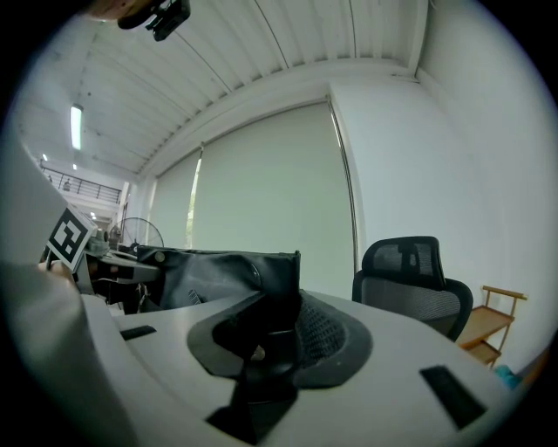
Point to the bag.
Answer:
[219, 271]

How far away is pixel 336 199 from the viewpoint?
0.931 metres

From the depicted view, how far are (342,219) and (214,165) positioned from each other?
62.89 inches

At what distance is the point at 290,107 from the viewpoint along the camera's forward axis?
120.3 cm

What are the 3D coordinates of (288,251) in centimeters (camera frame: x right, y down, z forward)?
(5.0, 19.6, 99.7)

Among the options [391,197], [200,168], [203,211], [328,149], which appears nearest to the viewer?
[391,197]

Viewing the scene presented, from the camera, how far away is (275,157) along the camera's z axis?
117.0 cm

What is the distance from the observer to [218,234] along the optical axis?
50.76 inches

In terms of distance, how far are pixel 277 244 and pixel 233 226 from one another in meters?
0.497

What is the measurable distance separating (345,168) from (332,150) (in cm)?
21.1

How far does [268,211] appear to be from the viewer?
1.109 meters

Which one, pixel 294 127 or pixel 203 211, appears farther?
pixel 203 211

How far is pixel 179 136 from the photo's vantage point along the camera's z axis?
61.14 inches

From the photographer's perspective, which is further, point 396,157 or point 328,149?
point 328,149

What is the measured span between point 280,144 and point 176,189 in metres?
1.814

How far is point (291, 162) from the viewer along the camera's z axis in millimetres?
1105

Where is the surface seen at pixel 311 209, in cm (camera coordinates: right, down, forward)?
(22.8, -12.4, 98.4)

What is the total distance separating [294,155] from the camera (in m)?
1.106

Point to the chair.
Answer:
(418, 275)
